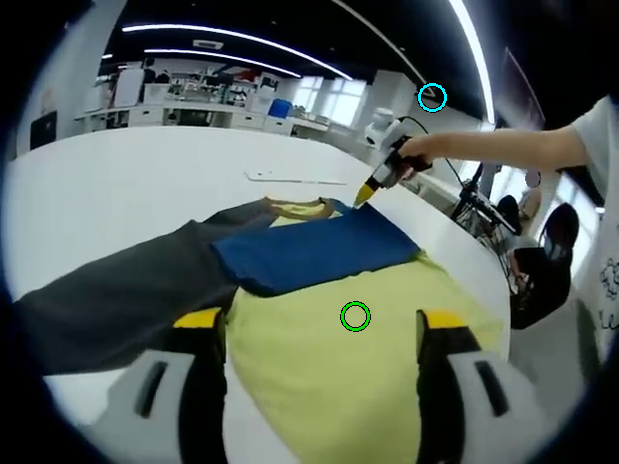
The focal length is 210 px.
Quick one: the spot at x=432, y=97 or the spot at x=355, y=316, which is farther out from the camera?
the spot at x=432, y=97
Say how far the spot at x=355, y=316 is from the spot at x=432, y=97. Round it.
5.95 m
